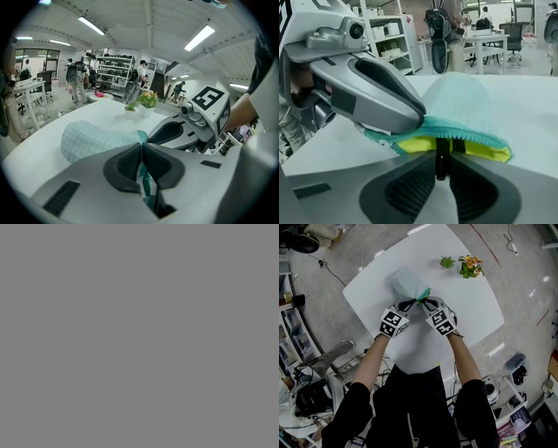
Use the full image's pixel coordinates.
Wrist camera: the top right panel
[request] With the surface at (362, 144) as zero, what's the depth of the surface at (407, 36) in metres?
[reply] approximately 2.46 metres
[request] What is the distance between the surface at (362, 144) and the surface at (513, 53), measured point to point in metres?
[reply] approximately 3.81 metres
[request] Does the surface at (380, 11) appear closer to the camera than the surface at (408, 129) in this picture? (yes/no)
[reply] no
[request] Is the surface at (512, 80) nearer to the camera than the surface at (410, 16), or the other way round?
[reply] the surface at (512, 80)
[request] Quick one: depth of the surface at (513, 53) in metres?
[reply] approximately 2.45 metres
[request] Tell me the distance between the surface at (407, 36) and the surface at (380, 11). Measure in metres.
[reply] approximately 0.91 metres
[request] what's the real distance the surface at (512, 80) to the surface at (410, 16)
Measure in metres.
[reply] approximately 3.38 metres
